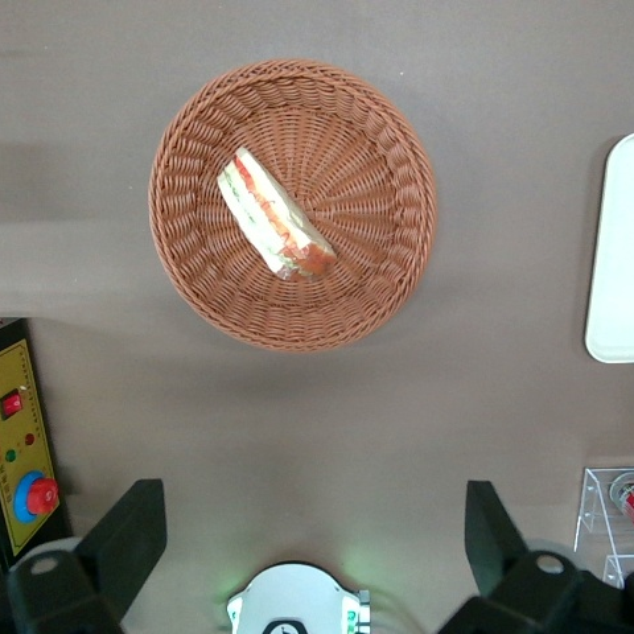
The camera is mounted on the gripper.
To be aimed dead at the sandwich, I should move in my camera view up.
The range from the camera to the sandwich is 478mm.
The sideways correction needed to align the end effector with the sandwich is 65mm left.
